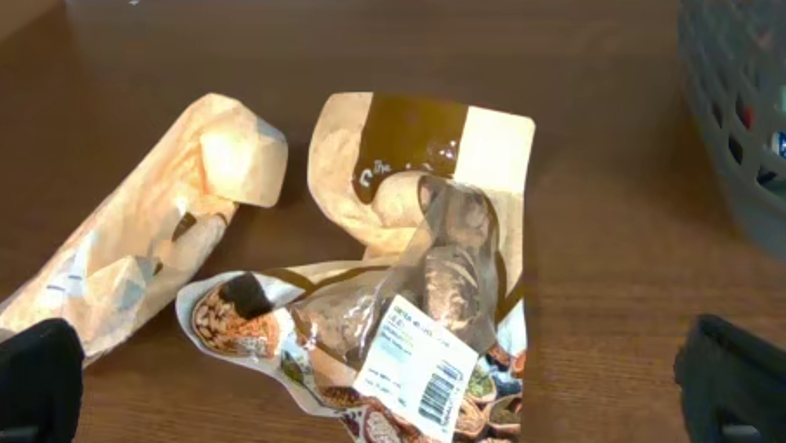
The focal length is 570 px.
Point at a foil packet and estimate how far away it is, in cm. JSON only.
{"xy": [203, 174], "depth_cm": 33.5}
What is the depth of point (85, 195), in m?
0.381
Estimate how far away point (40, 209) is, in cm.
37.4
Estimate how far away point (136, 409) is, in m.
0.255
